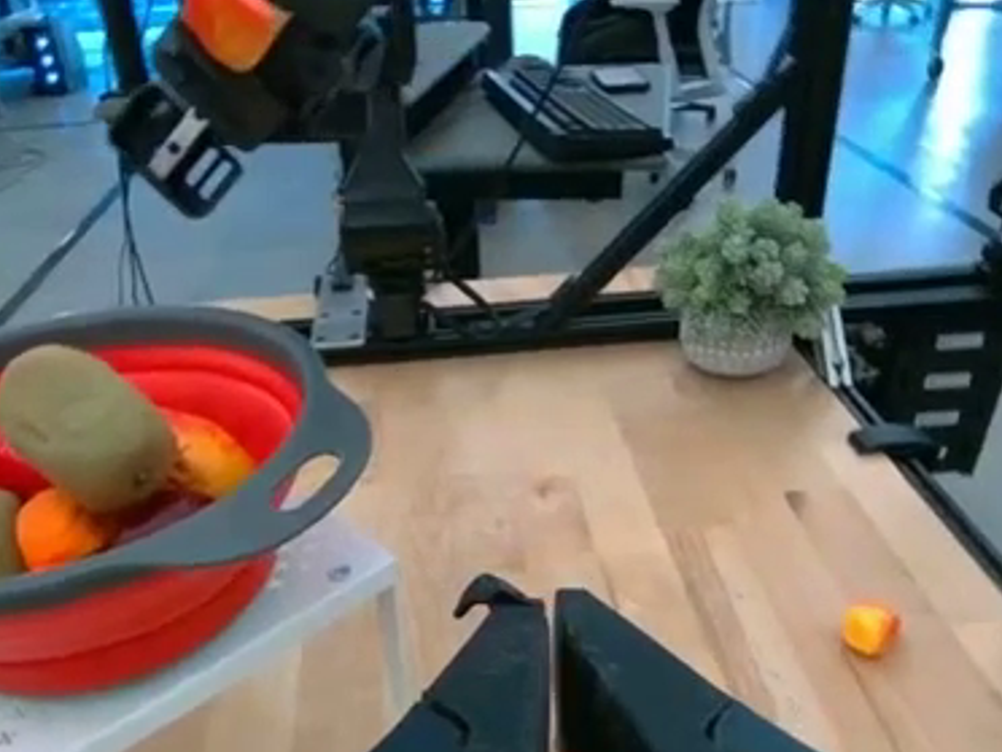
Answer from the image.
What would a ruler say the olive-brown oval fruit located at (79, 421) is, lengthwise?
Around 69 mm
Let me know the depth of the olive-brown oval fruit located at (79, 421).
Around 297 mm
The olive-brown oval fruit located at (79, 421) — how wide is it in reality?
Around 42 mm
